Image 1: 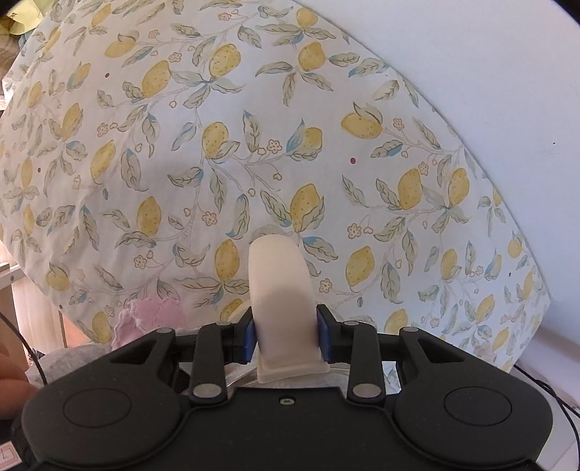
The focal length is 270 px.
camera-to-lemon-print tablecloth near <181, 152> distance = 240 mm
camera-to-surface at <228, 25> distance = 221 mm
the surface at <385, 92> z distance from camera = 247 mm
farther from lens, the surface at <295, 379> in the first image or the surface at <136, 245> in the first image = the surface at <136, 245> in the first image
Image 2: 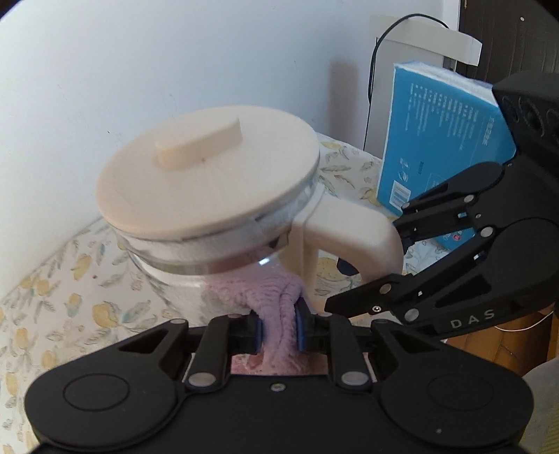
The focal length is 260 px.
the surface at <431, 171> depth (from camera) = 261 mm
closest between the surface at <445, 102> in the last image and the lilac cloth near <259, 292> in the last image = the lilac cloth near <259, 292> in the last image
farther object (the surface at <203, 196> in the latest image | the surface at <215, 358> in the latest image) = the surface at <203, 196> in the latest image
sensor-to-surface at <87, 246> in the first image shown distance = 246 mm
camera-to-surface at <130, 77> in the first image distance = 220 mm
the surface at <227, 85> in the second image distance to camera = 430 mm
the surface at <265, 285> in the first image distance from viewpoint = 121 mm
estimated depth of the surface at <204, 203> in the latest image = 115 mm
